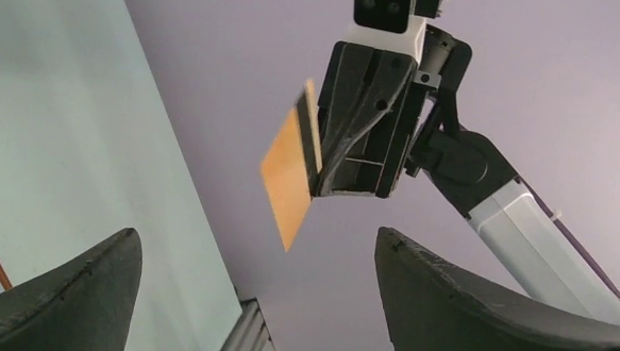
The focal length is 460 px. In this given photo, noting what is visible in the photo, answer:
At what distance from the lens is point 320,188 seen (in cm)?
26.4

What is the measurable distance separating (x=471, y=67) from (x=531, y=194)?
338 mm

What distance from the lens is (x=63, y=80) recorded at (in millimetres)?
458

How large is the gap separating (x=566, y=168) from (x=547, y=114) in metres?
0.08

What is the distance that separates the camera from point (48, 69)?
0.44 m

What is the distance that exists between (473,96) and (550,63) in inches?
4.26

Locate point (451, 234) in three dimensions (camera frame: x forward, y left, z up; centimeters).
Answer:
(75.2, -22.3, -9.4)

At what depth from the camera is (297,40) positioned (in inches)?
28.81

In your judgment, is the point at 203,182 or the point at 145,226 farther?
the point at 203,182

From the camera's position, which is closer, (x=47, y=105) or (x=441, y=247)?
(x=47, y=105)

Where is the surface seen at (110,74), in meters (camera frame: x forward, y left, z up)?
(0.561, 0.255, 0.129)

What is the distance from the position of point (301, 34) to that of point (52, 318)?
27.42 inches

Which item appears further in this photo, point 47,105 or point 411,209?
point 411,209

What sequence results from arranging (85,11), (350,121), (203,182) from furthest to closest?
1. (203,182)
2. (85,11)
3. (350,121)

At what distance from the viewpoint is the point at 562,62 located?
2.222 ft

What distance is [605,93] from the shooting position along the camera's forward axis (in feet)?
2.23

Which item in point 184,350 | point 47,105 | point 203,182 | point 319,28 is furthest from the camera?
point 203,182

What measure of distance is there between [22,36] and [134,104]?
7.54 inches

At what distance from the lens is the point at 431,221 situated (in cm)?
75.2

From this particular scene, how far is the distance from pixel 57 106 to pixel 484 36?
1.879ft

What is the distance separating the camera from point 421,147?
1.292 feet

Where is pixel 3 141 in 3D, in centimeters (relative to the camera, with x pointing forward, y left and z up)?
(34.9, 25.1, 2.8)

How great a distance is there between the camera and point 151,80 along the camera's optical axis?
0.69 metres
